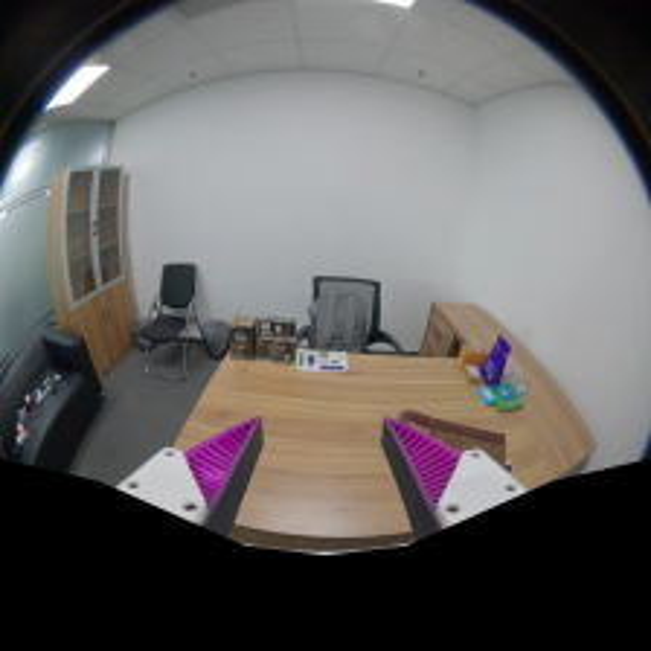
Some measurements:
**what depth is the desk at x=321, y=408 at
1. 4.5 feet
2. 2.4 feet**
2.

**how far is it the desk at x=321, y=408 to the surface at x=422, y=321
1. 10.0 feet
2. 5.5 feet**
2.

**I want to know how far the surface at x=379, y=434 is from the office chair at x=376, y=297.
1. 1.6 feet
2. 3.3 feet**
2.

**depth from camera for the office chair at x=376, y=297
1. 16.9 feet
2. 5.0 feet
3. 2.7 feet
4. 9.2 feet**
2.

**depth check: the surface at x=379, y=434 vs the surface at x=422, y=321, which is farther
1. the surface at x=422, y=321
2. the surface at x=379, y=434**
1.

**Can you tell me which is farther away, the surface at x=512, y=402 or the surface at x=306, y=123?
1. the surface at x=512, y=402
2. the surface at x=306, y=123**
2.

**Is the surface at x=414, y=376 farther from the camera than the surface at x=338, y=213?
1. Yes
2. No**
2.

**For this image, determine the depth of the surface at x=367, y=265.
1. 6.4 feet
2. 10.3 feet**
1.

